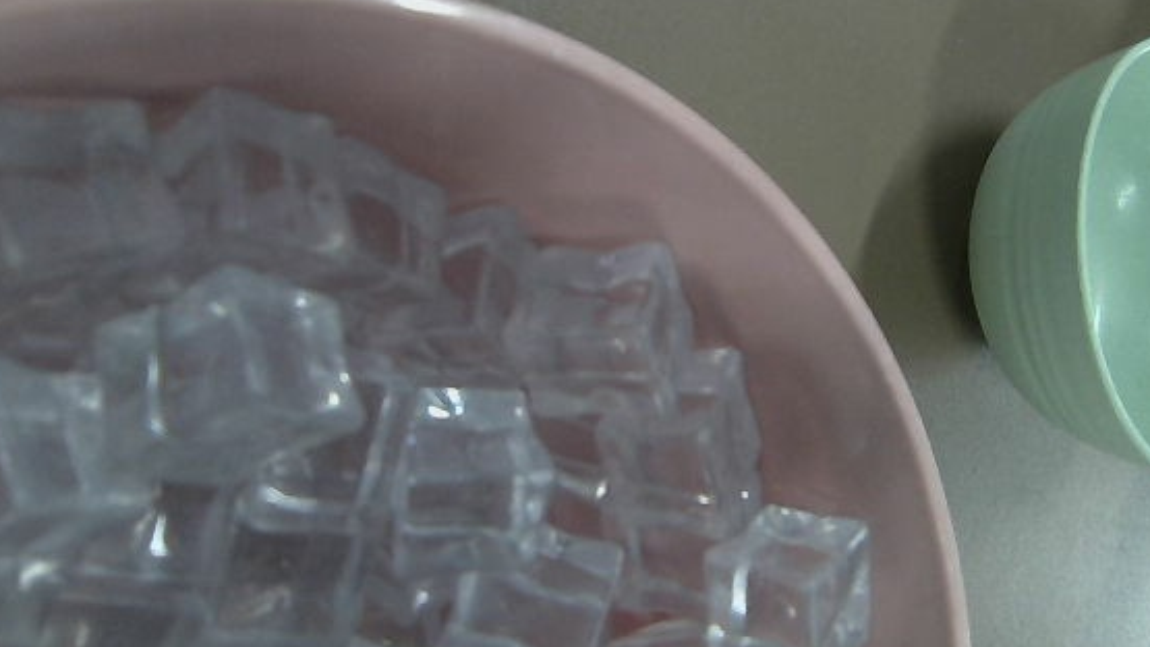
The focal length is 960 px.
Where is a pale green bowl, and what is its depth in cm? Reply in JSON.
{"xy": [1124, 227], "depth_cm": 34.3}
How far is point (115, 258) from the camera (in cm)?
11.7
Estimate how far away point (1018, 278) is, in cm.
27.3
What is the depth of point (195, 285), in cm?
12.5
